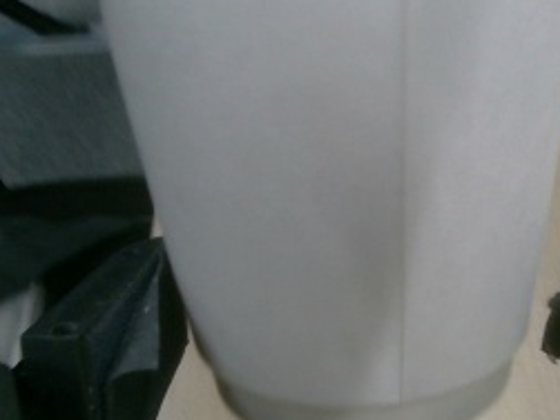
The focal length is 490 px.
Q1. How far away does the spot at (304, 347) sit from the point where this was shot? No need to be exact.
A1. 3 inches

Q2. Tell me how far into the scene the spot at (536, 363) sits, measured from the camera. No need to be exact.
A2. 6 inches

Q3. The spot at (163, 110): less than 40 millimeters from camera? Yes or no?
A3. No

